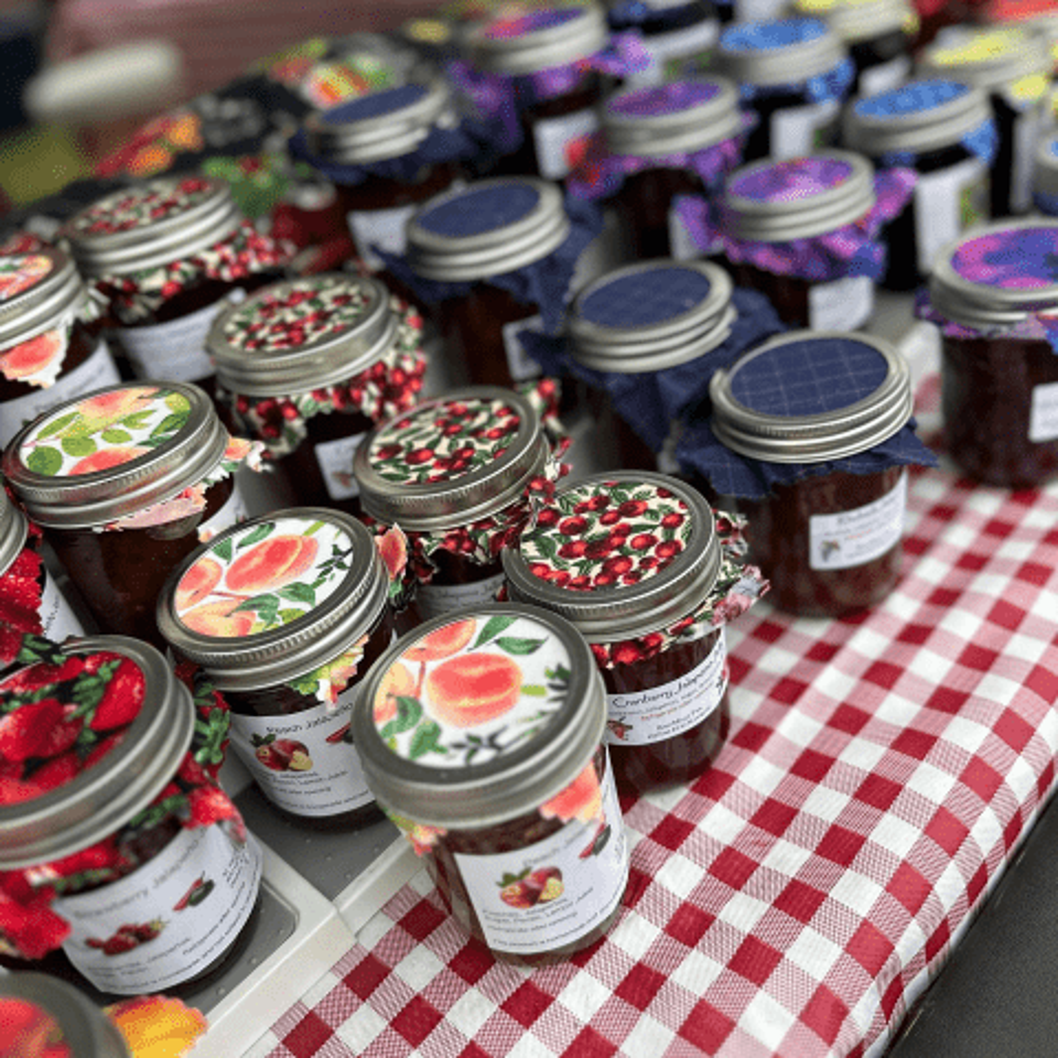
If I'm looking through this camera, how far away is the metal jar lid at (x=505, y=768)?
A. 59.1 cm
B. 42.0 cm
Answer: B
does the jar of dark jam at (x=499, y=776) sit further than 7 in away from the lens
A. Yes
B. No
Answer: A
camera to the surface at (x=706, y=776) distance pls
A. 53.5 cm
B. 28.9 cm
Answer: A
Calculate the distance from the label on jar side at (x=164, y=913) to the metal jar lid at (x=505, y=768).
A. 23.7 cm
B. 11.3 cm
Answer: B
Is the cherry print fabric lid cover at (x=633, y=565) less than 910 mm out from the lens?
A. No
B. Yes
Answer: B
